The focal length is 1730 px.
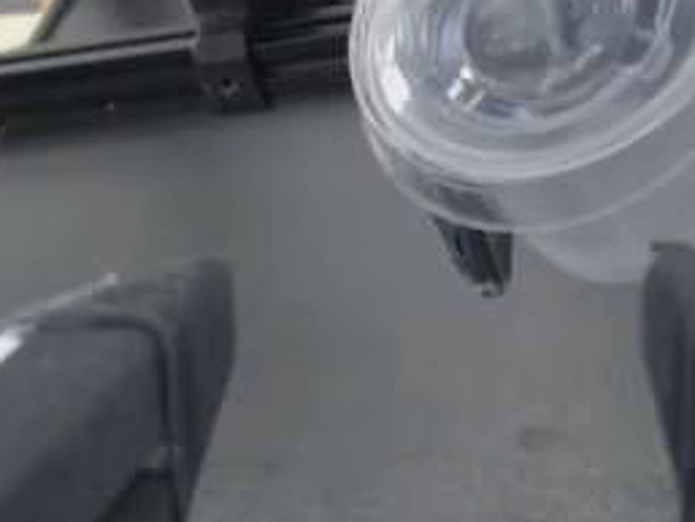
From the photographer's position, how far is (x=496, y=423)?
1.538 ft

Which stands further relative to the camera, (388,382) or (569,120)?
(388,382)

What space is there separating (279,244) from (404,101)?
0.382 meters

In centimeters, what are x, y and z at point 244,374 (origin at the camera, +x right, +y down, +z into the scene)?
(-3.1, 3.4, 51.8)

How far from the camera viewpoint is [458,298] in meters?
0.521

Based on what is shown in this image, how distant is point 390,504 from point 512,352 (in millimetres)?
65

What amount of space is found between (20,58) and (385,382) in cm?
28.5

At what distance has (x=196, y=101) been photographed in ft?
2.227

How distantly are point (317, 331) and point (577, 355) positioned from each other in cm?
8.6

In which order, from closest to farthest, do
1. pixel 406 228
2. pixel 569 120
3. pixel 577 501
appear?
pixel 569 120 < pixel 577 501 < pixel 406 228

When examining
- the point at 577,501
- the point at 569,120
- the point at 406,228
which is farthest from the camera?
the point at 406,228

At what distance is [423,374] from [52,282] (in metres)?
0.157

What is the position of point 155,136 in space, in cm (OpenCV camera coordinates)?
(-7.3, -4.8, 66.2)

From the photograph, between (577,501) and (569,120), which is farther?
(577,501)

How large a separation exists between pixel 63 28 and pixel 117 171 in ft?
0.529

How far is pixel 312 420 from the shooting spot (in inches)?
19.34

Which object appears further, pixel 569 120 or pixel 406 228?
pixel 406 228

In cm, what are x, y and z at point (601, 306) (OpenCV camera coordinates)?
(7.4, 1.3, 49.9)

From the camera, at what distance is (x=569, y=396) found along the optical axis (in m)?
0.470

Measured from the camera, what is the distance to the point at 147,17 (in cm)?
76.0

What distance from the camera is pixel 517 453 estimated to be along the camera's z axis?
18.00 inches

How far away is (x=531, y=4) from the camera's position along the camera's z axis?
19.3cm

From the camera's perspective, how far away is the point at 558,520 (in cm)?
43.3
